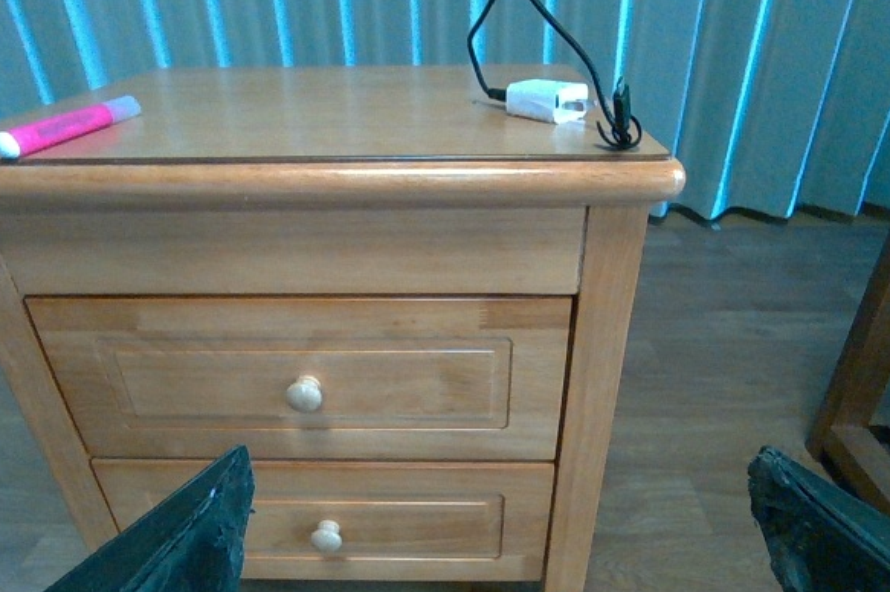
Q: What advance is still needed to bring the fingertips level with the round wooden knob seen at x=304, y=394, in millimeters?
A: 266 mm
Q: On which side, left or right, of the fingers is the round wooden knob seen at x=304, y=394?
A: Left
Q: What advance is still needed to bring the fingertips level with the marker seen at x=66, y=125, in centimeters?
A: 32.8 cm
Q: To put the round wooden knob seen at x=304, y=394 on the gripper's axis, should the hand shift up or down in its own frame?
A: Down
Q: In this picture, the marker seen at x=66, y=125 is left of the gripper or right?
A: Left
